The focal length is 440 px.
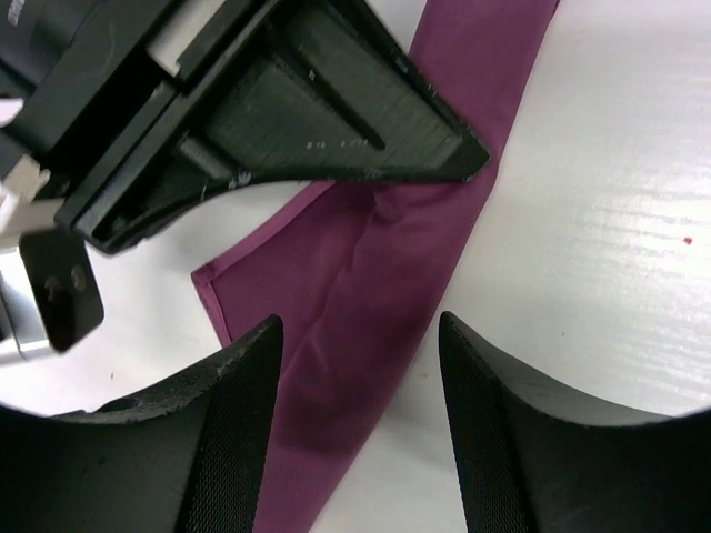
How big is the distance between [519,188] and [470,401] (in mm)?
86

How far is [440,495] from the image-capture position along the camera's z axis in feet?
0.533

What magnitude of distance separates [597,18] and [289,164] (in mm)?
118

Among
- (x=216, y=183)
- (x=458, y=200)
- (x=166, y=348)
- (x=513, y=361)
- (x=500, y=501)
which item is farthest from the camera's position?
(x=166, y=348)

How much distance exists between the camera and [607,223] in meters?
0.143

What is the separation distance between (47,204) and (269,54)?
7.9 centimetres

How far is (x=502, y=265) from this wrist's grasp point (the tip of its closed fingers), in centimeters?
5.7

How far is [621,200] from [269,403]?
0.129 meters

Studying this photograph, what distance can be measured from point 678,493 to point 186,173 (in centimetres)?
12.4

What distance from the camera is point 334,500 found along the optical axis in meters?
0.183

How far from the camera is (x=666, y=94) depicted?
0.137 m

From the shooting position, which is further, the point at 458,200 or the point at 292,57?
the point at 458,200

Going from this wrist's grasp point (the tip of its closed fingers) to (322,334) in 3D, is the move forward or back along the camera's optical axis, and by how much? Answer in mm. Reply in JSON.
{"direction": "forward", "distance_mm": 27}

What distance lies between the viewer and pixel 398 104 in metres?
0.131

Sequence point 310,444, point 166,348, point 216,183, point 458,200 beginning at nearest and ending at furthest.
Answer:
point 216,183, point 458,200, point 310,444, point 166,348

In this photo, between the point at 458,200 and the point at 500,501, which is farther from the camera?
the point at 458,200

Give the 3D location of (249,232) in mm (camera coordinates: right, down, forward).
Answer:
(-55, -18, 215)

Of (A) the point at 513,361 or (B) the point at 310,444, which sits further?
(B) the point at 310,444

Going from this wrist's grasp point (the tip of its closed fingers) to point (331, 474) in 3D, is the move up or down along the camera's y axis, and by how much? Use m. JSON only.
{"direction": "down", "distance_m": 0.067}

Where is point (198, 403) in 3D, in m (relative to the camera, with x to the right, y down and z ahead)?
(-0.030, 0.024, 0.078)

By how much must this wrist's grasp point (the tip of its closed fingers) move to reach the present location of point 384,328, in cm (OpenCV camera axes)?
(1.0, 0.4, 1.6)

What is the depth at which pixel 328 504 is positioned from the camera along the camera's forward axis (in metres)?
0.184

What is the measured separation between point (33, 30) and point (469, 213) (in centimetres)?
13.6

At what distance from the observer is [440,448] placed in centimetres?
16.4

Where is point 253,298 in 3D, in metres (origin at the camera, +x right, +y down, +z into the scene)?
(-0.052, 0.014, 0.210)

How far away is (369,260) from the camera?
0.539ft

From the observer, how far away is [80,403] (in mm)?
270
